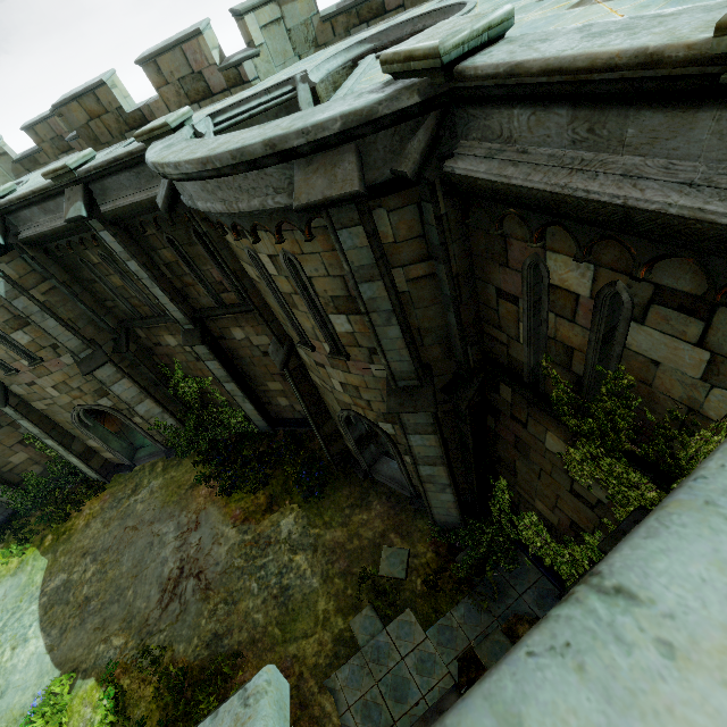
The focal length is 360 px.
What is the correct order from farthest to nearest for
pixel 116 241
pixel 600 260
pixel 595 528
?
pixel 116 241, pixel 595 528, pixel 600 260

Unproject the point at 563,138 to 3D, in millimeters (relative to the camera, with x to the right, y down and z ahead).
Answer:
(1706, -1919, 3094)

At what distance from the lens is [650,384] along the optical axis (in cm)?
404

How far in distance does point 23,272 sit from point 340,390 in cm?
1061

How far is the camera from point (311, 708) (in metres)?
8.74

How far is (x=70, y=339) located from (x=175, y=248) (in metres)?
5.76

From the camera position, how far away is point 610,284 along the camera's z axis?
3652mm

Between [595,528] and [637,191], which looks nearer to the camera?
[637,191]

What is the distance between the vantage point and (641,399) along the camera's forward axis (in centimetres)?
407

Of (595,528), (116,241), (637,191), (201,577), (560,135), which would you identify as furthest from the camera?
(201,577)

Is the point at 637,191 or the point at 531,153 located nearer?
the point at 637,191

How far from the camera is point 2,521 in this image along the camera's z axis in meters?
16.7

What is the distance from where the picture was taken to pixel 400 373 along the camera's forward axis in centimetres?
699

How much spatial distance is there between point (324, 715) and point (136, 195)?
1318 centimetres

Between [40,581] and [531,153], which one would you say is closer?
[531,153]

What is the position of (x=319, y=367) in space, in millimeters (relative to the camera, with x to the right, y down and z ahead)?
(-1070, 97, 8891)

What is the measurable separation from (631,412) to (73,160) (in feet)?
39.2

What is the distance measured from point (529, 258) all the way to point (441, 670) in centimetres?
947

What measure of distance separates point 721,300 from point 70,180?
12.1 m

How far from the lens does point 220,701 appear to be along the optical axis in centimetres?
933

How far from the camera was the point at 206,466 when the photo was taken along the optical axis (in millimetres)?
14648

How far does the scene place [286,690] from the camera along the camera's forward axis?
1.25m

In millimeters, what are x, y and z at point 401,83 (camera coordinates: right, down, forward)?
(394, -2902, 3768)
